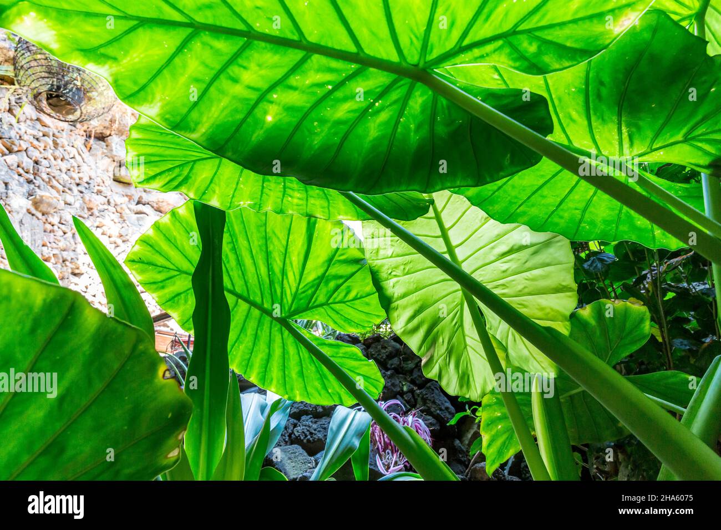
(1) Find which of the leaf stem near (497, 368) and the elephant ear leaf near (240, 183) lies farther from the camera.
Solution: The elephant ear leaf.
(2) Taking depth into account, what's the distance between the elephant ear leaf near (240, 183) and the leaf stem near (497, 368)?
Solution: 60.2 centimetres.
